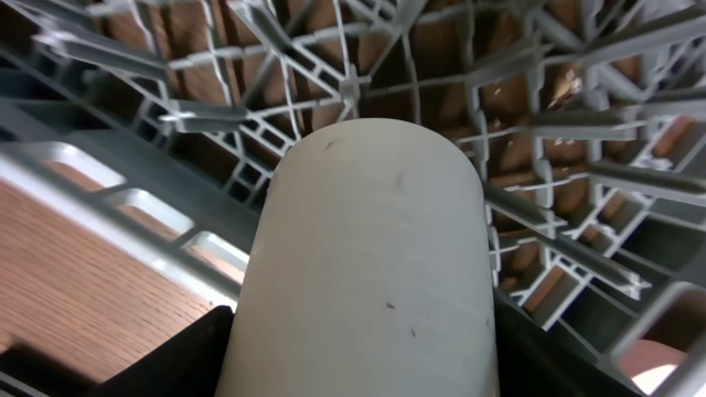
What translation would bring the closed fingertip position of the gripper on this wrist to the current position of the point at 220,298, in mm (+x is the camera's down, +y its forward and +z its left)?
(9, 58, 57)

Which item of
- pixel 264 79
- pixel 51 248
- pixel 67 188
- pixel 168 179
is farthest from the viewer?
pixel 51 248

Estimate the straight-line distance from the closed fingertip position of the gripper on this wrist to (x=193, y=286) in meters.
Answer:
0.089

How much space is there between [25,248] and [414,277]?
11.84 inches

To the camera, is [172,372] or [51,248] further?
[51,248]

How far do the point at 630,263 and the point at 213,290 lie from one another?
0.255 meters

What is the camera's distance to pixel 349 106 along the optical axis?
0.223 meters

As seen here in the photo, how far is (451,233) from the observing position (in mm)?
84

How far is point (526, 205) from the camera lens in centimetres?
17.4

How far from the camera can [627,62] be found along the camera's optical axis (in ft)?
0.734

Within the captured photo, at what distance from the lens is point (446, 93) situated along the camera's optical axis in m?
0.229

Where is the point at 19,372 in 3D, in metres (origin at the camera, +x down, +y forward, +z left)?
(0.125, 0.258, 0.244)

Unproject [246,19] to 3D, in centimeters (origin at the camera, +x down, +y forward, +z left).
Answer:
(-10.3, 20.4, 6.3)

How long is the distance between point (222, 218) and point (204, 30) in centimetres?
11.6

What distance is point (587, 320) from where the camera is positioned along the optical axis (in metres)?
0.238

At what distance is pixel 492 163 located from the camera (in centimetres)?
24.0

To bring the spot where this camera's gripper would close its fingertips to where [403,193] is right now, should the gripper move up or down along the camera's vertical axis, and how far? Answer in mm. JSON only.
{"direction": "up", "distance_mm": 35}

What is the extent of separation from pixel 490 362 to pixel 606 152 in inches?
8.73

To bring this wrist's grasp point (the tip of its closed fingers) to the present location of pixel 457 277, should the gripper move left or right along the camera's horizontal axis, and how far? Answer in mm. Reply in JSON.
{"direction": "right", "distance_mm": 23}

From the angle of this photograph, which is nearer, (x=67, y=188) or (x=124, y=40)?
(x=67, y=188)

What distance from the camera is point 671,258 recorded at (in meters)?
0.212

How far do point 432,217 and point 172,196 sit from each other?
15.4 centimetres

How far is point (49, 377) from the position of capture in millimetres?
265

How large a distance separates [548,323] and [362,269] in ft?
0.787

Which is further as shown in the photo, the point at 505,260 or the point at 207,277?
the point at 505,260

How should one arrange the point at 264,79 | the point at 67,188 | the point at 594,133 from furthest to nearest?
the point at 264,79
the point at 594,133
the point at 67,188

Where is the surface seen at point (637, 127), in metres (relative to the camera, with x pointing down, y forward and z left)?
(-0.048, 0.234, -0.186)
